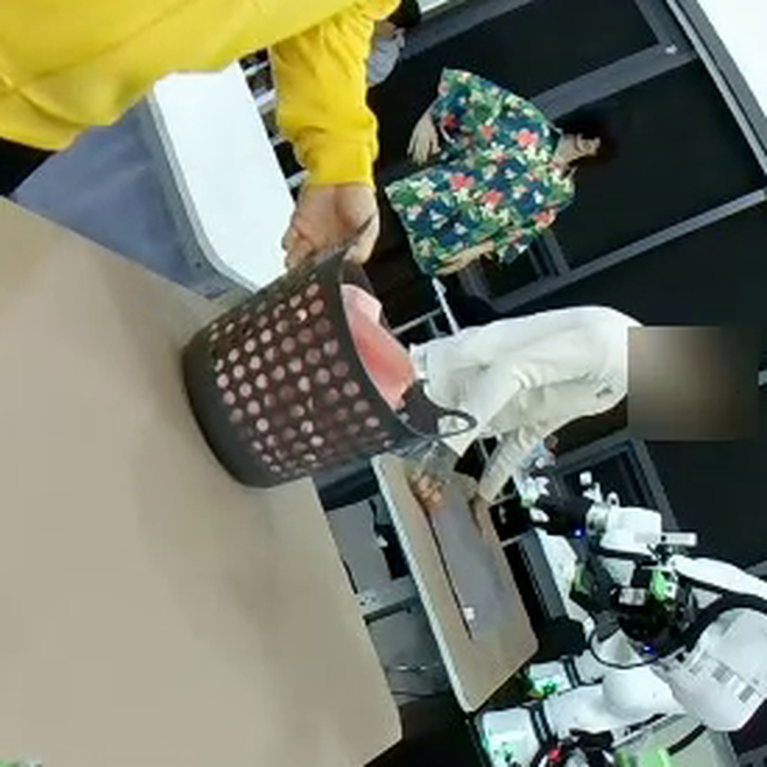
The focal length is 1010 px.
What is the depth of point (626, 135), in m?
4.934
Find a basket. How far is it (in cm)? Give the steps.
Pixel: (288, 405)
Opposite edges: (250, 296), (327, 466)
Size in the image = sqrt((327 - 250)^2 + (466 - 296)^2) = 187 px
Physical size ≈ 19.5 cm
Depth = focal length * physical size / size in the image = 1010 * 19.5 / 187 = 105.3 cm
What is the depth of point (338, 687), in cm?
112.4
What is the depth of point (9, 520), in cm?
67.6
